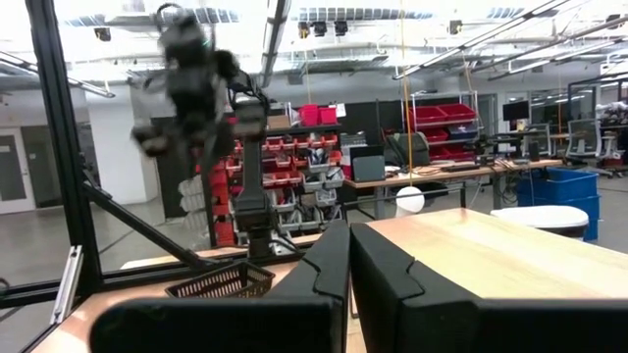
<question>From where this photo was taken, how far away is the spot at column 298, row 272?</question>
<answer>0.07m</answer>
<question>Which of the spot at column 465, row 212 or the spot at column 471, row 45 is the shorter distance from the camera?</question>
<answer>the spot at column 465, row 212</answer>
<question>Give me the direct distance from the spot at column 141, row 48 to the spot at column 354, row 168.</question>
<answer>3.09m</answer>
